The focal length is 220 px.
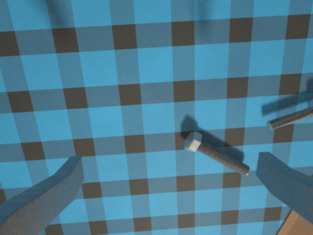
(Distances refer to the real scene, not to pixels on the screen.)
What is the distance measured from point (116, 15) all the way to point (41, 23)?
54 millimetres

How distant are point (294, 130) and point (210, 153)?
79mm

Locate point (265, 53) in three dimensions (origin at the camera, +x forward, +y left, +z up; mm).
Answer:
(172, -86, 50)

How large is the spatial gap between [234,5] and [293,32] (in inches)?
2.02

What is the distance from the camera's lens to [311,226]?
22.7 centimetres

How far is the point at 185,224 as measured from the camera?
220 mm

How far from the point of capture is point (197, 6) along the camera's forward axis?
0.16m

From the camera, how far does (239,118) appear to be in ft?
0.62

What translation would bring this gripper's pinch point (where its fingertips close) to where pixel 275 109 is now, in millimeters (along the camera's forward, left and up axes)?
(67, -94, 34)

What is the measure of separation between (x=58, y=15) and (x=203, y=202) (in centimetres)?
20.3

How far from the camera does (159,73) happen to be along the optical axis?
17.3 cm

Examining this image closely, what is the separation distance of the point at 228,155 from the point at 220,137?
0.02 meters

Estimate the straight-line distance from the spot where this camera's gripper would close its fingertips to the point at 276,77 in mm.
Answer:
123

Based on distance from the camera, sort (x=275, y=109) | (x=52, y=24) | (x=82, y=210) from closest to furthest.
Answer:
(x=52, y=24) → (x=275, y=109) → (x=82, y=210)

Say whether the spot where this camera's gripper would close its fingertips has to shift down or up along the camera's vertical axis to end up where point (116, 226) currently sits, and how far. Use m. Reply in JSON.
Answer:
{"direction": "down", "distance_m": 0.083}

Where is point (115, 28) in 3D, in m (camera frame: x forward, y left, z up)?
(0.161, 0.030, 0.066)

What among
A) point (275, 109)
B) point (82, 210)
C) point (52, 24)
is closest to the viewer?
point (52, 24)

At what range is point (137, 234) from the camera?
0.22 m

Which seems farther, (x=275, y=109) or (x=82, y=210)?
(x=82, y=210)

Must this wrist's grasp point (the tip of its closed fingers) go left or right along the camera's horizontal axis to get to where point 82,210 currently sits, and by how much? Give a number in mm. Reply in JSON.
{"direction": "left", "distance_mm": 79}

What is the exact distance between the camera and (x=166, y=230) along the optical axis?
0.22 meters

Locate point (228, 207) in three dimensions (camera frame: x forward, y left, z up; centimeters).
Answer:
(21.6, -7.1, -8.9)

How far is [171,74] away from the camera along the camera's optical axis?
0.569 feet

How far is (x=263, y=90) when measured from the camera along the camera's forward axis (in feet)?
0.59

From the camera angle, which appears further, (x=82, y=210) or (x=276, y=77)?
(x=82, y=210)

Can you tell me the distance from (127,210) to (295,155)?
0.17 metres
